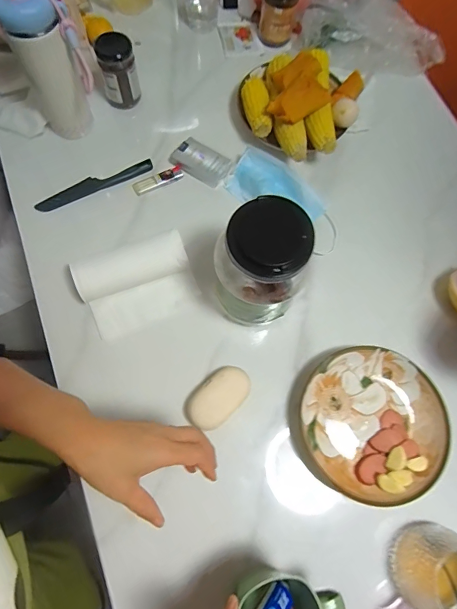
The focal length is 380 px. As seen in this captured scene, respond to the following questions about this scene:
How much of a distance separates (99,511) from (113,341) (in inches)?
8.61

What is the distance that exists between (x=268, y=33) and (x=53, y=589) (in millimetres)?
976

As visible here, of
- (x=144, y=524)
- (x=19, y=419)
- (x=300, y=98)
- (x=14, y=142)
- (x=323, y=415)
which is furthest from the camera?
(x=14, y=142)

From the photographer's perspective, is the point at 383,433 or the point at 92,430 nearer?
the point at 92,430

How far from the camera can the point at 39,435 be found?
32.2cm

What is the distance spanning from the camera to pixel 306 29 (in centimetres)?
70.3

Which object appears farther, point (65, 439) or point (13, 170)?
point (13, 170)

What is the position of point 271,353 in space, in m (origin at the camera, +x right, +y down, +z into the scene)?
(0.063, 0.071, 0.559)

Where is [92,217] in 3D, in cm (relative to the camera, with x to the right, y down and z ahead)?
(-22.2, -14.2, 62.6)

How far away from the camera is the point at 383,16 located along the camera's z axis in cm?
68.7

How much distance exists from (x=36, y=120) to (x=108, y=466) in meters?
0.588

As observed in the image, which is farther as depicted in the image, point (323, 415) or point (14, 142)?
point (14, 142)

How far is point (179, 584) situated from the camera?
0.467 metres

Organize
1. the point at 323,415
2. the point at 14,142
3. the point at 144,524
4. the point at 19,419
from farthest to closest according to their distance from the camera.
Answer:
the point at 14,142 → the point at 323,415 → the point at 144,524 → the point at 19,419

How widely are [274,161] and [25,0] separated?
0.392m

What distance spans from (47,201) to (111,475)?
1.509 feet

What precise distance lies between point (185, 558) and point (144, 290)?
357 millimetres

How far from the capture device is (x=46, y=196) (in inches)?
24.33

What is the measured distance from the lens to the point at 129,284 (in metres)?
0.565

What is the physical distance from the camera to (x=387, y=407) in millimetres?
539

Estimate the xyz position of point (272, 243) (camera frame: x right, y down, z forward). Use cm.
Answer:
(4.7, -6.6, 41.4)

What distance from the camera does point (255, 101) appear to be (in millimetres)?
633

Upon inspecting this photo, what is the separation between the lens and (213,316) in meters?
0.568
